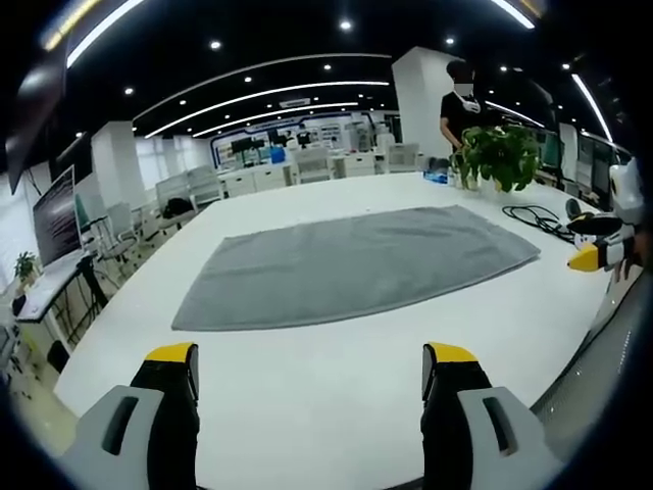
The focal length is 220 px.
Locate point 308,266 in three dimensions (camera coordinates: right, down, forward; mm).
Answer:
(-21, 32, 388)

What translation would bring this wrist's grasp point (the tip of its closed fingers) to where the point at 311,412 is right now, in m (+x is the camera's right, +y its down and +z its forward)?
(-0.005, 0.100, 0.034)

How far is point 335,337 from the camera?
24.1cm

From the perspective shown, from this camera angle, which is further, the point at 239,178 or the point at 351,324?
the point at 239,178

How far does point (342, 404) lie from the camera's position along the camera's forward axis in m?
0.163

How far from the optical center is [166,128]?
4087mm

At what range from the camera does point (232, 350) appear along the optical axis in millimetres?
234

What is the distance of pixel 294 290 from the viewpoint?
0.332m

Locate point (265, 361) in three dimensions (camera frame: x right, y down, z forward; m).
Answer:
(-0.062, 0.128, 0.218)

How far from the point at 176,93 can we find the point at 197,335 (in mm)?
4706

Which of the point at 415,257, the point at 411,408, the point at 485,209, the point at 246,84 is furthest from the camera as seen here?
the point at 246,84

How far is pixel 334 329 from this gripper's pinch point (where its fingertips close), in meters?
0.140

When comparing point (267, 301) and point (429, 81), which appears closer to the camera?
point (267, 301)

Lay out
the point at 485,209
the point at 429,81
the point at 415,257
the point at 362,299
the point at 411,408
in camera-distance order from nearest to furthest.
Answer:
the point at 411,408 → the point at 362,299 → the point at 415,257 → the point at 485,209 → the point at 429,81

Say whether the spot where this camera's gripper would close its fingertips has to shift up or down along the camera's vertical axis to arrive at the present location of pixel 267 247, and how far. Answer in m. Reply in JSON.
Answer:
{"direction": "up", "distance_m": 0.054}

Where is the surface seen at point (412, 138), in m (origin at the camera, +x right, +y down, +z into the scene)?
(1.595, -1.911, 3.149)

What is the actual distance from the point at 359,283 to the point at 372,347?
12.2 centimetres

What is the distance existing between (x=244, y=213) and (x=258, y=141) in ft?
17.156

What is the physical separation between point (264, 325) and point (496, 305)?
0.328 metres

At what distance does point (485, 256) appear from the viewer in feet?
1.078

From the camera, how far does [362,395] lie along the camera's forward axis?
169 mm

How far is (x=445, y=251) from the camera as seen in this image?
37.0 cm

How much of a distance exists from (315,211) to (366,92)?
623.4 cm

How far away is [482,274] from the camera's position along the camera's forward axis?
290 millimetres

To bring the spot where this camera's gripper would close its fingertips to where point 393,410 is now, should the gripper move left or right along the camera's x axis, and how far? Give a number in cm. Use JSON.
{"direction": "right", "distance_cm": 6.9}

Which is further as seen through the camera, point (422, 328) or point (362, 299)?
point (362, 299)

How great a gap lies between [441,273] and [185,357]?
0.352m
